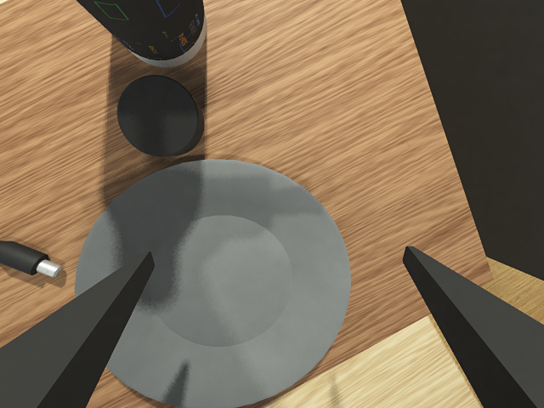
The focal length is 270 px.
Operator: please estimate depth for the plug located at (27, 259)
Reply in plain English.
Robot: The plug located at (27, 259) sits about 18.7 centimeters away.
Operator: distance camera the cylinder located at (160, 116)
Reply in plain English.
Robot: Maybe 16.6 centimeters.
Operator: Of the spot at (508, 119) and the spot at (395, 315), which one is farther from the camera? Reply in plain English.
Robot: That's the spot at (508, 119).
Operator: Report the depth value at the plate located at (221, 282). Reply in plain English.
Robot: The camera is 21.9 centimeters from the plate located at (221, 282).
Operator: Guess how far the spot at (335, 161) is from the lens. Reply in plain English.
Robot: Depth: 21.7 centimeters.
Operator: Does the spot at (388, 8) fall at a range of less than 10 centimeters from the camera?
Robot: Nope.
Operator: What depth would a depth sensor at the camera report for the spot at (3, 274)? Reply in plain English.
Robot: Somewhere near 20.1 centimeters.
Operator: how far away is the spot at (391, 274) from the camera in this shot
Reply in plain English.
Robot: Roughly 24.3 centimeters from the viewpoint.
